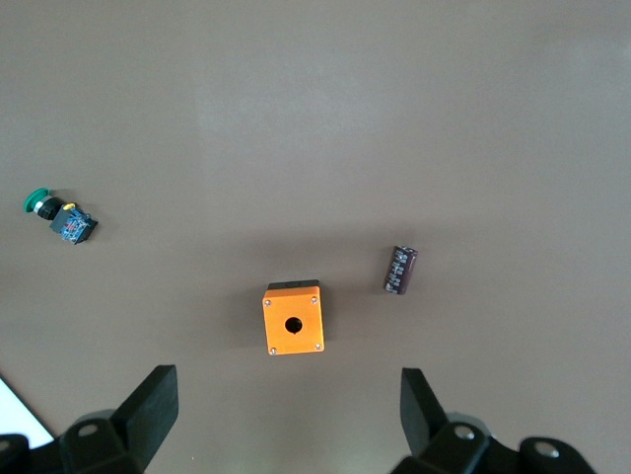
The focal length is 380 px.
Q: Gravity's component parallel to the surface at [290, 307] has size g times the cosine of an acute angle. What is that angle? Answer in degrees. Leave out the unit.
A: 87
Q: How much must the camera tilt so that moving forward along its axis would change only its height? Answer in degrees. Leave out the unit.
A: 11
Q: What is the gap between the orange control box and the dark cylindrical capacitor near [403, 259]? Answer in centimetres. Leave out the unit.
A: 8.9
